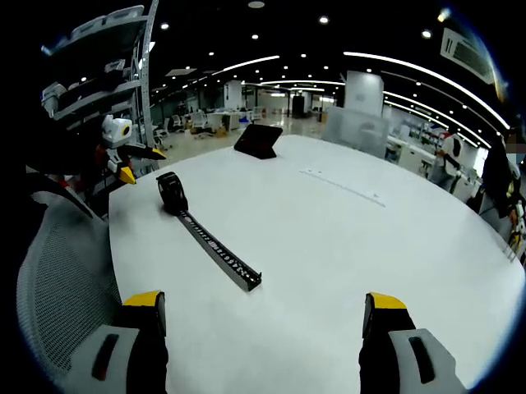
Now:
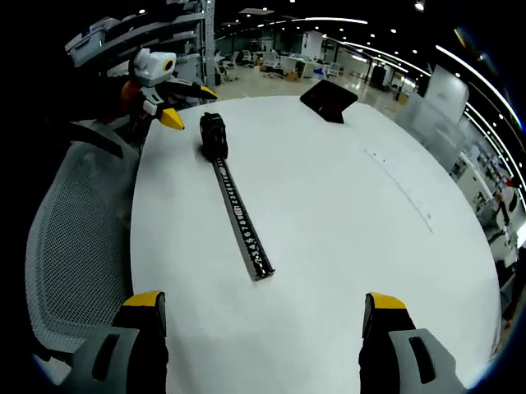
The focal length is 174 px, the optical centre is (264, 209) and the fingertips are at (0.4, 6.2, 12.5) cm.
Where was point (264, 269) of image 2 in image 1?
[252, 277]
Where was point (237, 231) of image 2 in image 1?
[217, 258]
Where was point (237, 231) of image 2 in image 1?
[216, 258]
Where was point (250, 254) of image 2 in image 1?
[235, 270]
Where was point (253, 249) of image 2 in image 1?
[236, 267]
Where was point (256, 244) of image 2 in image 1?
[237, 262]
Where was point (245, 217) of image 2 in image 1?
[220, 247]
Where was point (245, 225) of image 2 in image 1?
[222, 252]
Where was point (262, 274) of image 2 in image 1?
[253, 282]
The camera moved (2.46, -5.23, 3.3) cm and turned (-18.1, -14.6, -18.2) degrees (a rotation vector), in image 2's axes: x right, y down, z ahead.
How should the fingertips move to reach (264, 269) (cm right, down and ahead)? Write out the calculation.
Same point in image 1: (252, 277)
Lens distortion: small
Corrected for the turn = (252, 277) rotated by (18.1, 14.6, 18.2) degrees = (285, 220)
Disparity in y = 220 - 269 = -49 px
Pixels from centre = 220 - 209 = 11 px
Depth = (focal length · move down - pixels from centre · move ahead) / disparity = (174 · (-5.23) - 11 · 3.3) / (-49) = (-910.02 - 36.3) / (-49) = -946.32 / (-49) = 19.3 cm
Right of the camera ≈ 0.0 cm
Down from the camera ≈ 6.9 cm
Offset = (right, down, depth) - fingertips = (0.0, 6.9, 19.3) - (0.4, 6.2, 12.5) = (-0.4, 0.7, 6.8) cm
Between the fingers? no
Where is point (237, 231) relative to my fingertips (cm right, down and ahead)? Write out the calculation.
Same point in image 1: (217, 258)
Lens distortion: small
Corrected for the turn = (217, 258) rotated by (18.1, 14.6, 18.2) degrees = (259, 193)
Disparity in y = 193 - 231 = -38 px
Pixels from centre = 193 - 209 = -16 px
Depth = (focal length · move down - pixels from centre · move ahead) / disparity = (174 · (-5.23) - (-16) · 3.3) / (-38) = (-910.02 - (-52.8)) / (-38) = -857.22 / (-38) = 22.6 cm
Right of the camera = (x - centre x) · depth / focal length = (237 - 264) · 22.6 / 174 = -3.5 cm
Down from the camera = (y - centre y) · depth / focal length = (231 - 209) · 22.6 / 174 = 2.9 cm
Offset = (right, down, depth) - fingertips = (-3.5, 2.9, 22.6) - (0.4, 6.2, 12.5) = (-3.9, -3.3, 10.1) cm
Between the fingers? no
